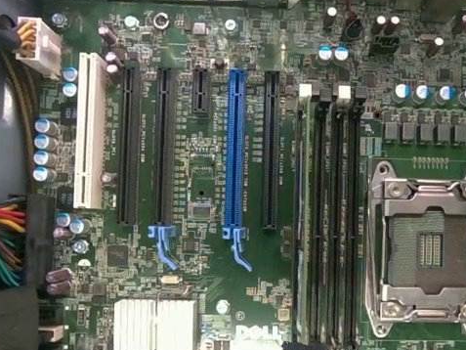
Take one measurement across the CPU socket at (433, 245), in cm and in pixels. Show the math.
Actual size: about 8.3 cm
Edges: (433, 180), (433, 322)
Size in the image = 322 - 180 = 142 px
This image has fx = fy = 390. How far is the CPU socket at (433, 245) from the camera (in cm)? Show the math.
Distance from the camera = focal length * actual size / size in the image = 390 * 8.3 / 142 = 22.8 cm
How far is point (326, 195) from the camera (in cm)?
22.7
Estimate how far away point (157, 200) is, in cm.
22.0
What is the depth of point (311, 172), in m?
0.228
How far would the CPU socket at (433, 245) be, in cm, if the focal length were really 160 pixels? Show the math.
Distance from the camera = focal length * actual size / size in the image = 160 * 8.3 / 142 = 9.4 cm
